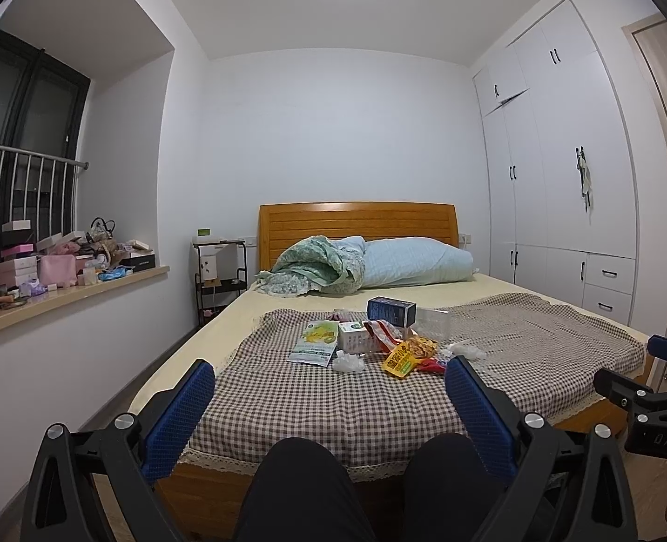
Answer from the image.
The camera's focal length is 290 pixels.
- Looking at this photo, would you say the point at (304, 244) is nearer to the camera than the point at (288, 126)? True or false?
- true
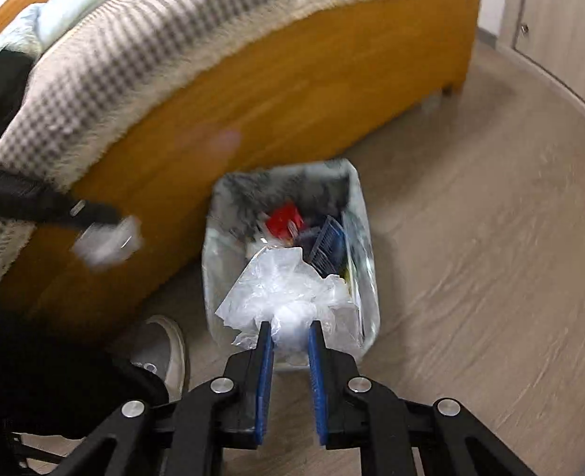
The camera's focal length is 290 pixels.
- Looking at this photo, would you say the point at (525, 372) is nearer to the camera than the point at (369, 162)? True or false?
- true
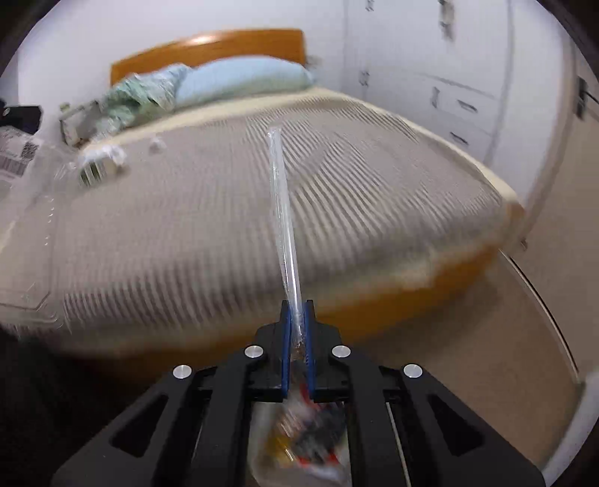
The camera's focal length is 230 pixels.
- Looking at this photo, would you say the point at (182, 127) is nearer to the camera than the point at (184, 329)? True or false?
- false
